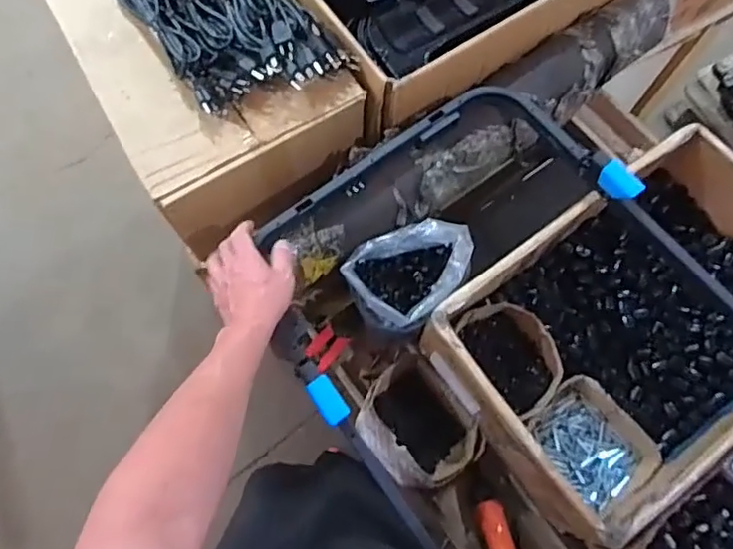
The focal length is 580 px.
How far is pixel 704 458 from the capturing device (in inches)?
29.27

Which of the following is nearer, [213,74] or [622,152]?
[213,74]

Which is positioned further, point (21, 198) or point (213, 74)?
point (21, 198)

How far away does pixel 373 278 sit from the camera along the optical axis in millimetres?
870

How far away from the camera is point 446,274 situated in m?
0.834

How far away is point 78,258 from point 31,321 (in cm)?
22.4

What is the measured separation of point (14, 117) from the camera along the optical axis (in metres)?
1.780

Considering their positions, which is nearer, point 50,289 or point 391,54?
point 391,54

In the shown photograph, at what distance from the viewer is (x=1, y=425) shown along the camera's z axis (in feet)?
5.390

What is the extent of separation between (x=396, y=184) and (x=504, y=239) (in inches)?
9.57

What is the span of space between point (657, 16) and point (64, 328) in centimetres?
169.6

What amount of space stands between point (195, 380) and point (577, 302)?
24.72 inches

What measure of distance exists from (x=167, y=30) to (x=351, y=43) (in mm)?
282

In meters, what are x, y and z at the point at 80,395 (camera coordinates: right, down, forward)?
(-0.836, 0.346, 1.701)

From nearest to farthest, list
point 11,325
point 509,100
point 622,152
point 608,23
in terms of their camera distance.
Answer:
point 509,100
point 608,23
point 622,152
point 11,325

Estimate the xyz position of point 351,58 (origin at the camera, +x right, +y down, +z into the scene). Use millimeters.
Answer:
(-23, -320, 821)

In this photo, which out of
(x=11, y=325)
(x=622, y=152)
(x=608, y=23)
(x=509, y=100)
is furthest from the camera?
(x=11, y=325)

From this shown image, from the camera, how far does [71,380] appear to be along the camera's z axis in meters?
1.704

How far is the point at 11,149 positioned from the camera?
5.823ft

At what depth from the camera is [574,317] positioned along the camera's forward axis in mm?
934

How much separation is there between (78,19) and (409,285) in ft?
2.193

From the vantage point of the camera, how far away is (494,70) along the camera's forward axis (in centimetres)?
91.6

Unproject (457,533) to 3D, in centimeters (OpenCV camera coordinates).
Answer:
(13.4, 38.0, 90.4)
